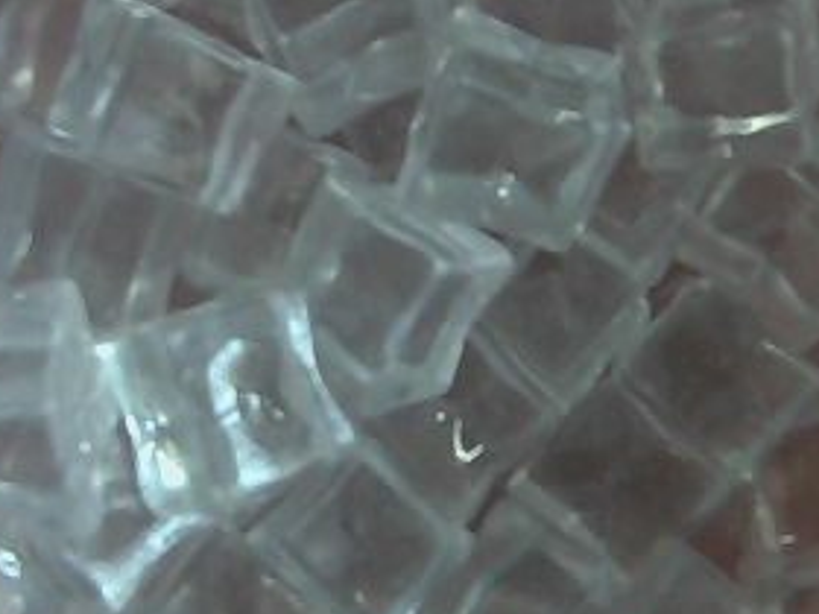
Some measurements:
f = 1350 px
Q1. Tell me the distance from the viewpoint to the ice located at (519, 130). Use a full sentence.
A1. From the lens, the ice located at (519, 130) is about 0.180 meters away.

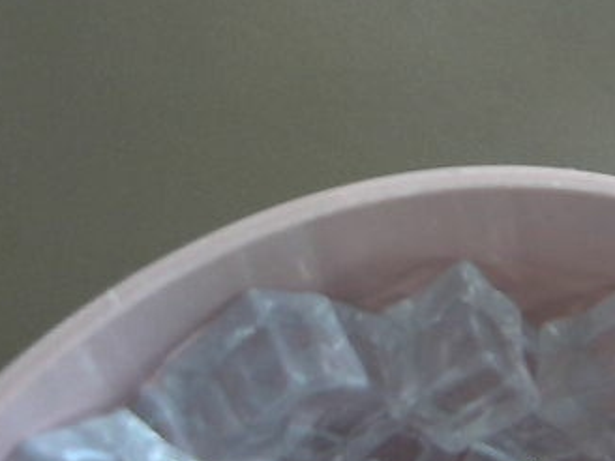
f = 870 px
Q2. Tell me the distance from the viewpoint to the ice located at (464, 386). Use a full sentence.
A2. From the lens, the ice located at (464, 386) is about 0.151 meters away.

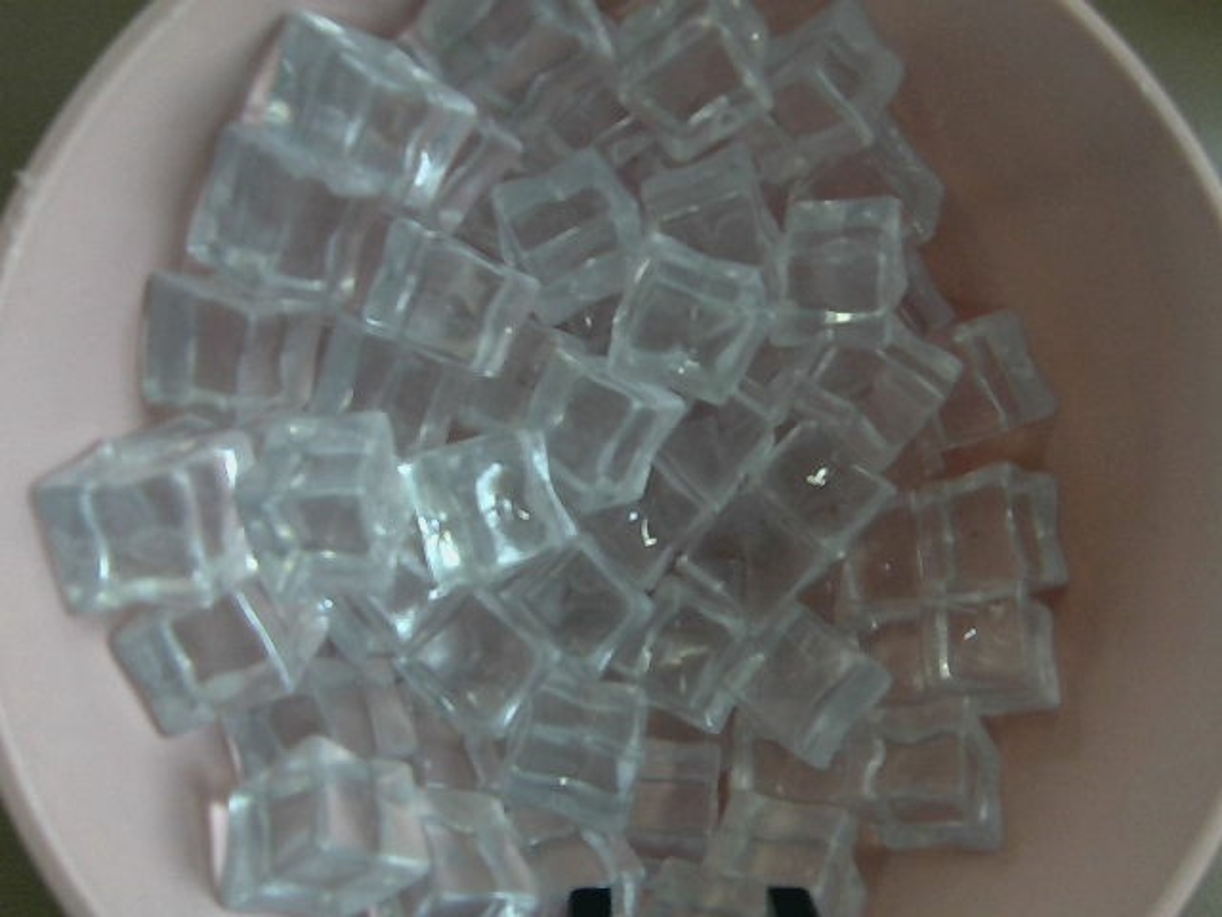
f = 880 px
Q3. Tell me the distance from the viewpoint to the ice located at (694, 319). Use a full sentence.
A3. From the lens, the ice located at (694, 319) is about 0.170 meters away.

